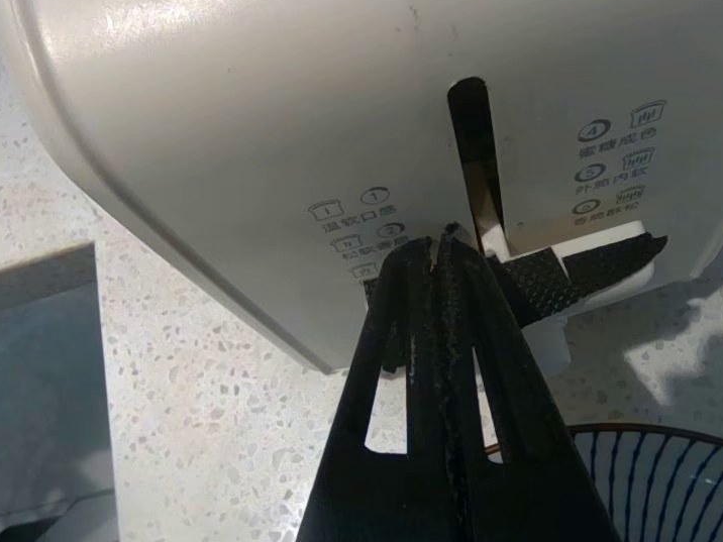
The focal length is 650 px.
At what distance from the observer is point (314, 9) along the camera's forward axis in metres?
0.080

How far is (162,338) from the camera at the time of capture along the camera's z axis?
25.2 cm

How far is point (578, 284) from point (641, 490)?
0.096 m

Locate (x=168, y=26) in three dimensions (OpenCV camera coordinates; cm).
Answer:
(-2.4, -3.1, 8.4)

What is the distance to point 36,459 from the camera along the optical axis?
118.6cm

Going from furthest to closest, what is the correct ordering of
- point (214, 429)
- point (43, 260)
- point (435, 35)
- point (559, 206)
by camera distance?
point (43, 260) → point (214, 429) → point (559, 206) → point (435, 35)

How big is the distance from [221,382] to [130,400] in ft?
0.123

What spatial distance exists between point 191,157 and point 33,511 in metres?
1.283

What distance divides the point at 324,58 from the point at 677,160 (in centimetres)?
6.4

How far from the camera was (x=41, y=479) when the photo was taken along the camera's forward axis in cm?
117.1

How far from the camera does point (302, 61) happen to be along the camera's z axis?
0.083 meters

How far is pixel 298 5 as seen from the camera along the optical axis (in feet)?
0.264

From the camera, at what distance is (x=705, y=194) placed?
12.3 cm

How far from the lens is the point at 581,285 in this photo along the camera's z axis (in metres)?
0.123

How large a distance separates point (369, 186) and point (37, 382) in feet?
4.314

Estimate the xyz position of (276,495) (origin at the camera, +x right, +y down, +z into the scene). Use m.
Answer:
(-0.029, 0.078, 0.224)

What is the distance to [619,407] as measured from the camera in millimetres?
210

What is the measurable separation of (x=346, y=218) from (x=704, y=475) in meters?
0.139

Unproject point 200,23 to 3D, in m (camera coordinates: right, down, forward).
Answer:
(-0.020, -0.031, 0.083)

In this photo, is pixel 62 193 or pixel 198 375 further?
pixel 62 193

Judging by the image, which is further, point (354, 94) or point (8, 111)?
point (8, 111)

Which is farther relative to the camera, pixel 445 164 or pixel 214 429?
pixel 214 429

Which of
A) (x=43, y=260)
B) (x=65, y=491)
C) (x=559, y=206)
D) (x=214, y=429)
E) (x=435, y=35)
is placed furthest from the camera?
(x=65, y=491)
